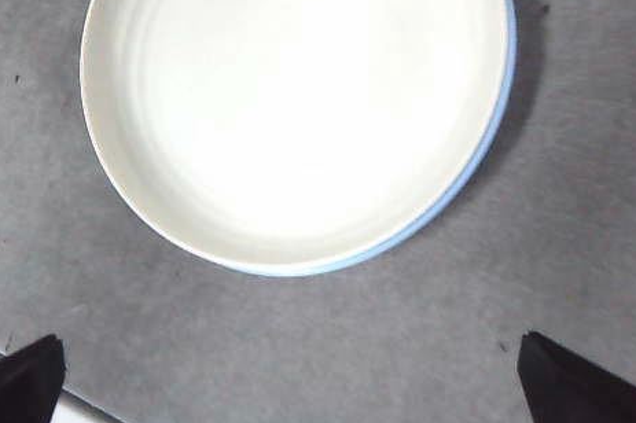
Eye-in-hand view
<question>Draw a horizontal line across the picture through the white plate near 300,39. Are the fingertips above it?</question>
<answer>No.</answer>
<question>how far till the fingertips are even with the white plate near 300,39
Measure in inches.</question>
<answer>8.4 in forward.</answer>
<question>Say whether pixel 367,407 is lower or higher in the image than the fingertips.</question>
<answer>Lower.</answer>
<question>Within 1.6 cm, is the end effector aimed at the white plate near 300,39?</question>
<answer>No.</answer>
